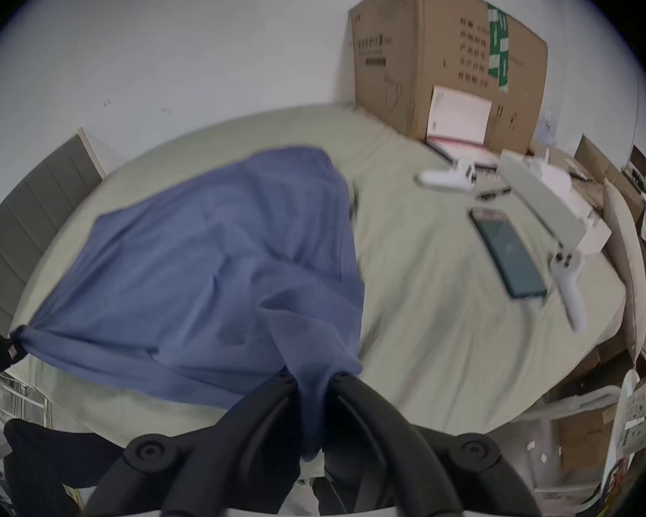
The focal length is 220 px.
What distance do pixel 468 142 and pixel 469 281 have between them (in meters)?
0.539

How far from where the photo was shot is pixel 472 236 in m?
0.271

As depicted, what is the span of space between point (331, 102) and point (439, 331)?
111.1 centimetres

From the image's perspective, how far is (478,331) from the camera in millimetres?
183

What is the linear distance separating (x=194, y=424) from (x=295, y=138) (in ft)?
1.986

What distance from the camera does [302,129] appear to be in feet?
1.918

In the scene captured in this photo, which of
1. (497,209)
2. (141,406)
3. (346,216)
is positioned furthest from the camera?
(497,209)

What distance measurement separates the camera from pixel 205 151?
0.563 m

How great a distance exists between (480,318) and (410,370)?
0.102 m

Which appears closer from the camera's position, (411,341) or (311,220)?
(411,341)

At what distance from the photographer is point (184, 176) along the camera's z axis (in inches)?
17.78

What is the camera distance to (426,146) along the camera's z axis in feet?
1.592

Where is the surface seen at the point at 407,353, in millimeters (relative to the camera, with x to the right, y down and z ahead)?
(77, 84, 176)

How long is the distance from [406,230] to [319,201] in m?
0.121

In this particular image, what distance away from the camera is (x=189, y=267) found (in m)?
0.227

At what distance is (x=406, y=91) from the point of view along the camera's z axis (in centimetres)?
46.1

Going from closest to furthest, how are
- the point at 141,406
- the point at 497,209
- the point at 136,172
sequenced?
the point at 141,406 → the point at 497,209 → the point at 136,172

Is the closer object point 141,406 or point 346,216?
point 141,406

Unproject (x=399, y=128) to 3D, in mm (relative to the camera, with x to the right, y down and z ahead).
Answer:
(231, -390, 565)

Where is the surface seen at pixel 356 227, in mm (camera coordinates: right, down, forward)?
(43, -41, 281)

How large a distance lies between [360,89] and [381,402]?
1.095m

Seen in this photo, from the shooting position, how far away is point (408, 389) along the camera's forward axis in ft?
0.509

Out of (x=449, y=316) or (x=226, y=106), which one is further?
(x=226, y=106)
